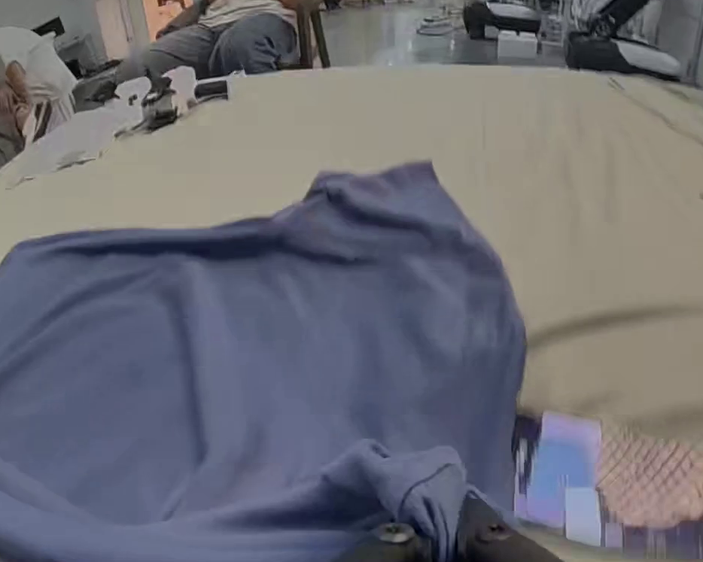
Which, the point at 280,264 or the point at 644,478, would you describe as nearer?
the point at 644,478

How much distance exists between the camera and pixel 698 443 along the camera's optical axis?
0.193 meters

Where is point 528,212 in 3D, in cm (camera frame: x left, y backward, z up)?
(-17.3, -39.9, 7.1)

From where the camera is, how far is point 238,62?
1120mm

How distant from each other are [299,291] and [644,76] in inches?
99.35

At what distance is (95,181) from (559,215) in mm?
713

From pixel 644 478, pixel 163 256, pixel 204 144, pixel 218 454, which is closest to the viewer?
pixel 644 478

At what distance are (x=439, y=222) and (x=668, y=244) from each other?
9.00 inches

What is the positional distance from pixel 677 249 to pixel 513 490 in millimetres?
299

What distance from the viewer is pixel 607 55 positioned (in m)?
1.899

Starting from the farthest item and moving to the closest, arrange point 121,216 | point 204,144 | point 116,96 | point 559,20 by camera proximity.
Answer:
point 559,20
point 116,96
point 204,144
point 121,216

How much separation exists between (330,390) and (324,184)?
0.220m

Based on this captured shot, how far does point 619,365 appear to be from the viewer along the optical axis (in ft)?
0.822

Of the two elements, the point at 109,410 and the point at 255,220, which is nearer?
the point at 109,410

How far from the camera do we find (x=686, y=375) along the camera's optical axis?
231 mm

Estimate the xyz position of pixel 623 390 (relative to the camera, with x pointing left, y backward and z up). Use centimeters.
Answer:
(-17.8, -23.5, -7.1)

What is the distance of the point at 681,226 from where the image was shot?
35.2cm

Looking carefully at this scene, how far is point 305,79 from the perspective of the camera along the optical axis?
91.8 cm

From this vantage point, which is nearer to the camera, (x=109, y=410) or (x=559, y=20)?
(x=109, y=410)

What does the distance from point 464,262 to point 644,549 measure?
0.801 feet

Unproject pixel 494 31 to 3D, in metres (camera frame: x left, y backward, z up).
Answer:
(-1.147, -3.294, 2.277)

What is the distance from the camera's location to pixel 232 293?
361mm

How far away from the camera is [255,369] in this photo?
298 millimetres
